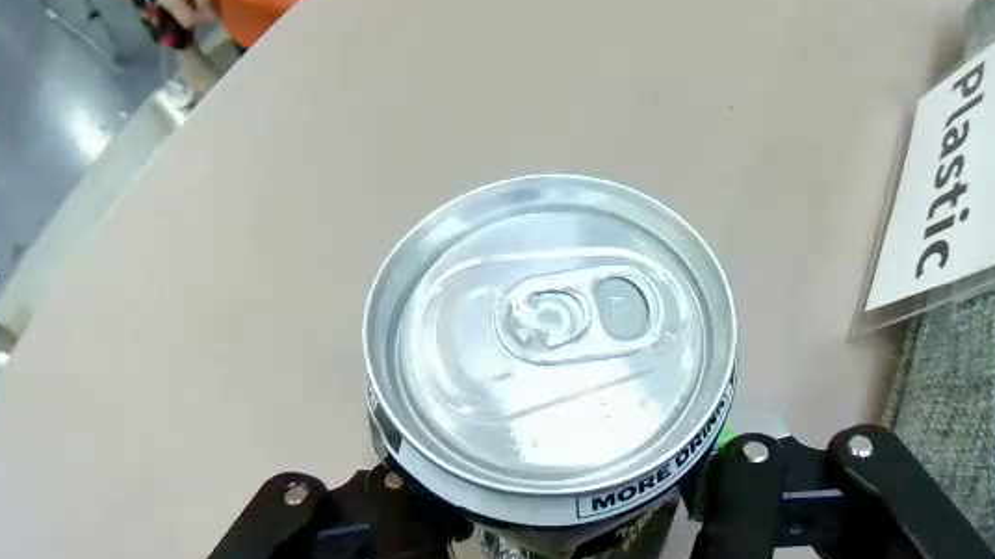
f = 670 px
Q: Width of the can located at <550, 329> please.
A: 6.0 centimetres
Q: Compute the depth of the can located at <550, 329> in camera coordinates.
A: 10.5 centimetres
